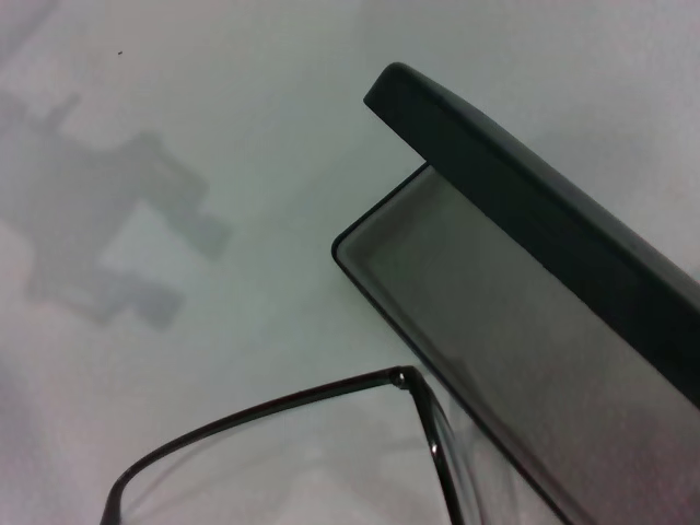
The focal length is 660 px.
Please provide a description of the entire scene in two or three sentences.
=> A pair of dark-framed glasses, only partly in view, lies on a pale surface beside an open dark case with a grey interior. A soft shadow with an irregular, mechanical-looking outline falls across the left side of the surface.
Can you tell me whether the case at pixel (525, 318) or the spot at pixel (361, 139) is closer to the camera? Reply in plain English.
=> Going with the case at pixel (525, 318).
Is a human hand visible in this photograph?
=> No, none is visible.
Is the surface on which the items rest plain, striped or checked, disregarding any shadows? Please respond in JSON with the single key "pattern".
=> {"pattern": "plain"}
